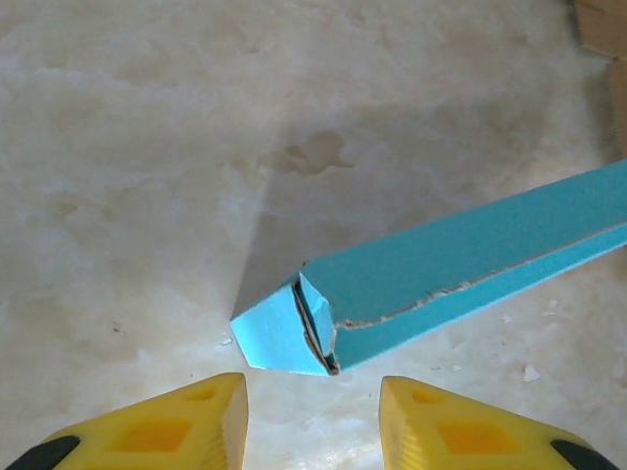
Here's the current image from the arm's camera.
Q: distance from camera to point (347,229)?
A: 26.7 centimeters
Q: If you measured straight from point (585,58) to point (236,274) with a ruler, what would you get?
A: 36.7 centimeters
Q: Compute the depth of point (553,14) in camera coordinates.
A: 37.2 centimeters
